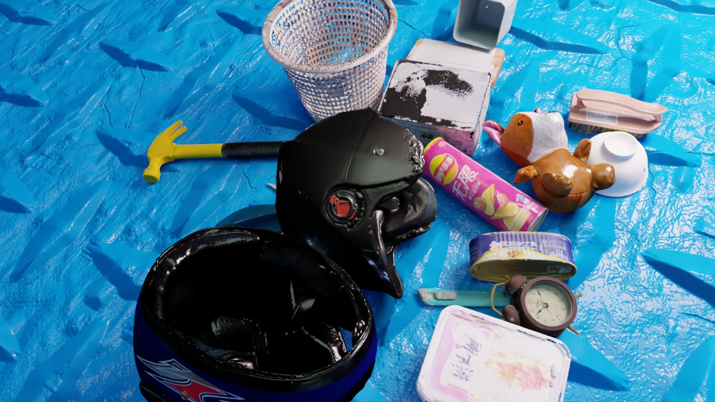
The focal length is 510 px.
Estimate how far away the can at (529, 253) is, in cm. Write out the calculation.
Opposite edges: (469, 258), (572, 255)
Actual size parallel to the image plane ≈ 15.0 cm
Apparent size = sqrt((572 - 469)^2 + (258 - 255)^2) = 103 px
Distance from the camera = focal length * actual size / apparent size = 510 * 15.0 / 103 = 74.3 cm
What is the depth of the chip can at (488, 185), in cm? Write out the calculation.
Opposite edges: (424, 151), (538, 227)
Actual size parallel to the image plane ≈ 21.9 cm
Apparent size = sqrt((538 - 424)^2 + (227 - 151)^2) = 137 px
Distance from the camera = focal length * actual size / apparent size = 510 * 21.9 / 137 = 81.5 cm
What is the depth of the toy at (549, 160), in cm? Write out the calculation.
Opposite edges: (489, 120), (570, 211)
Actual size parallel to the image plane ≈ 19.4 cm
Apparent size = sqrt((570 - 489)^2 + (211 - 120)^2) = 122 px
Distance from the camera = focal length * actual size / apparent size = 510 * 19.4 / 122 = 81.1 cm
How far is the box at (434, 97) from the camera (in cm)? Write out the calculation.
Opposite edges: (455, 43), (424, 143)
Actual size parallel to the image plane ≈ 19.4 cm
Apparent size = sqrt((455 - 424)^2 + (143 - 43)^2) = 105 px
Distance from the camera = focal length * actual size / apparent size = 510 * 19.4 / 105 = 94.2 cm
